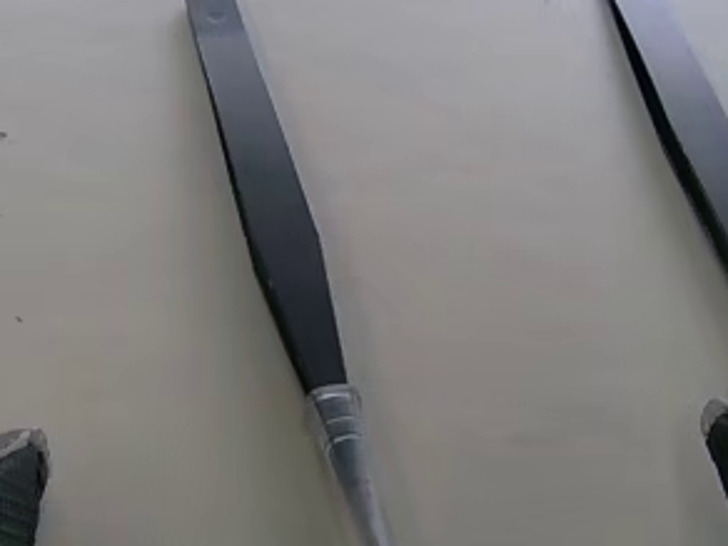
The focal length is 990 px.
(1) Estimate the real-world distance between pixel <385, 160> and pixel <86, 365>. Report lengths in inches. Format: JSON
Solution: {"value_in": 2.0}
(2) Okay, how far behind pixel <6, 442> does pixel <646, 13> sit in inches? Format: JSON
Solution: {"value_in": 2.8}
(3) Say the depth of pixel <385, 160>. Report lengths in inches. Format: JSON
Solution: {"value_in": 5.4}
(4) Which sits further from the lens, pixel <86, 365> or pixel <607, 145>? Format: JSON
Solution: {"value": "pixel <607, 145>"}
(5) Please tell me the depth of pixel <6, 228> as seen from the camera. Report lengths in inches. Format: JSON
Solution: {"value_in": 4.7}
